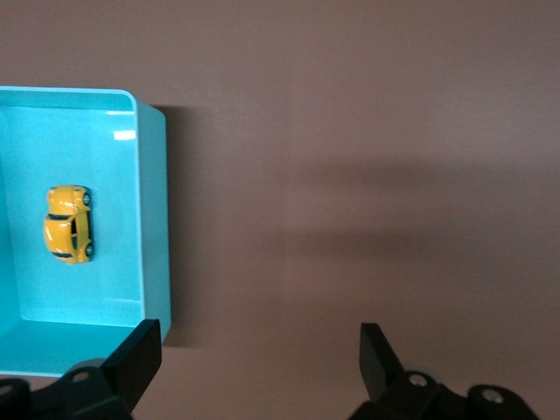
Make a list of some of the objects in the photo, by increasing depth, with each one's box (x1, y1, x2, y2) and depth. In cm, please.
yellow toy car: [44, 186, 94, 264], 42.2 cm
blue plastic bin: [0, 87, 171, 376], 48.7 cm

